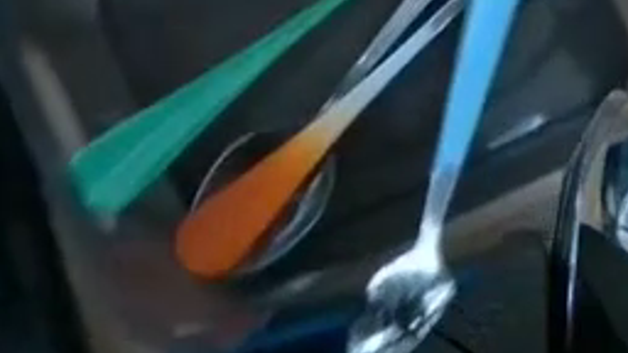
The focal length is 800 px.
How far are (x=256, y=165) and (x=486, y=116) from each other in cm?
8.6

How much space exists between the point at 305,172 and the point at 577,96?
4.24 inches

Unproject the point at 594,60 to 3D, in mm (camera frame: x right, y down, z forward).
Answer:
(107, -44, 289)

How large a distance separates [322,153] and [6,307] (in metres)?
0.11

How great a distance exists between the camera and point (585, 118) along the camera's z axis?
290 millimetres

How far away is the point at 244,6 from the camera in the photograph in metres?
0.30

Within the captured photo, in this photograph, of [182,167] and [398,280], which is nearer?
[398,280]

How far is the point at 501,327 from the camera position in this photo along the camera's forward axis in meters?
0.07

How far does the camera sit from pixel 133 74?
30.0 centimetres

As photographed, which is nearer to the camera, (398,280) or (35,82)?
(398,280)

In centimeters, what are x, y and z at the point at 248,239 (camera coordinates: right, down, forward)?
(-2.0, 2.0, 27.2)

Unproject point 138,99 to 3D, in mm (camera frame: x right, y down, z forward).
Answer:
(-61, -28, 300)

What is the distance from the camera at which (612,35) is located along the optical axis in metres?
0.29

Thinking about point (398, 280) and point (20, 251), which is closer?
point (398, 280)

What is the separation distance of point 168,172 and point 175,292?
0.137ft

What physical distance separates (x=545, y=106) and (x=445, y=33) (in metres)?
0.05

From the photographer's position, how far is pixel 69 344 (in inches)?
11.49

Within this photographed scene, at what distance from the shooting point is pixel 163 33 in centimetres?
29.8

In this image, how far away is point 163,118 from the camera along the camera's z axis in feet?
0.81

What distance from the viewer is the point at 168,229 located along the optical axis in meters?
0.29

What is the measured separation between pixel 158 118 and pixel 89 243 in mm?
79
